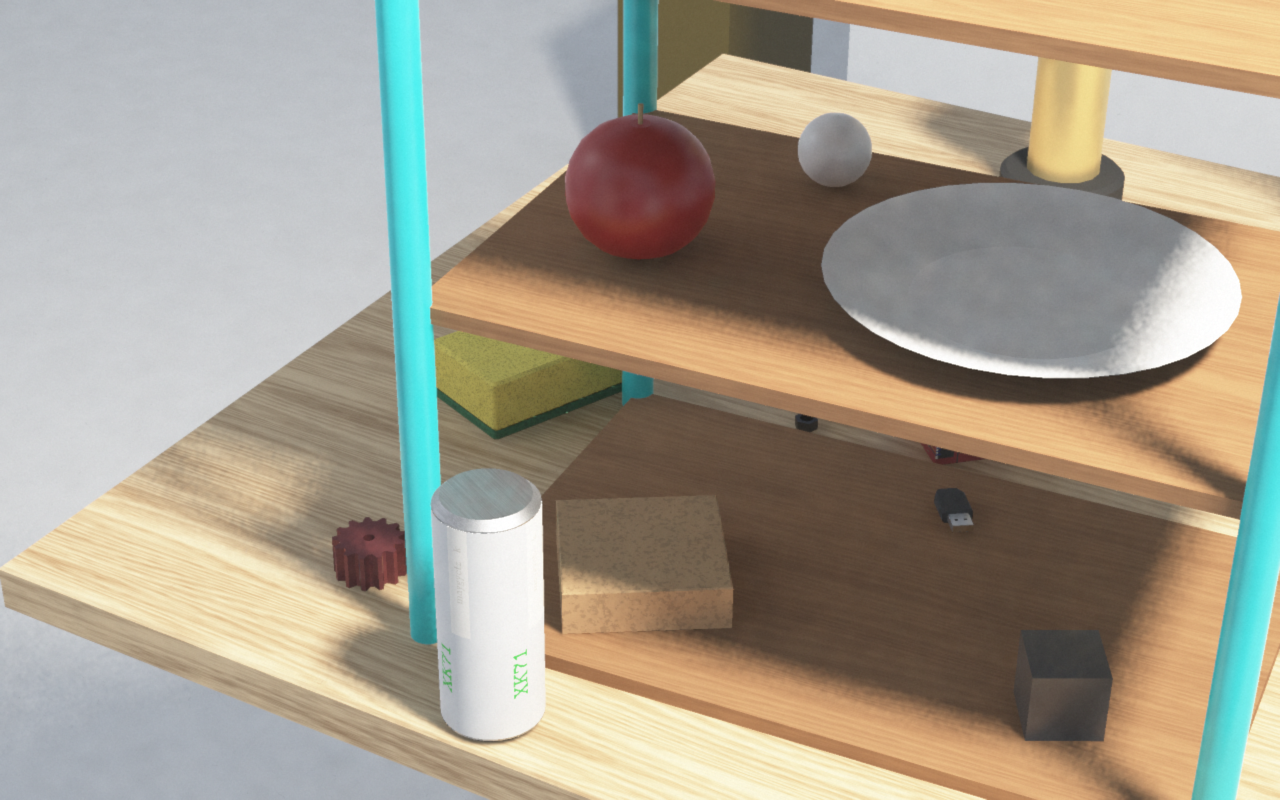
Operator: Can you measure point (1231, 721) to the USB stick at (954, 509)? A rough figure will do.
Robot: 301 mm
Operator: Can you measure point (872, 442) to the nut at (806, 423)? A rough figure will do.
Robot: 42 mm
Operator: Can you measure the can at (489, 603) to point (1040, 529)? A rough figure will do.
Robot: 359 mm
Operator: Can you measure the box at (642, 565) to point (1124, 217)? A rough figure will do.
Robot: 309 mm
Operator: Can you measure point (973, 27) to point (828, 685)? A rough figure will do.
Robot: 388 mm
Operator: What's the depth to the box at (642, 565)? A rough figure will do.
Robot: 1195 mm
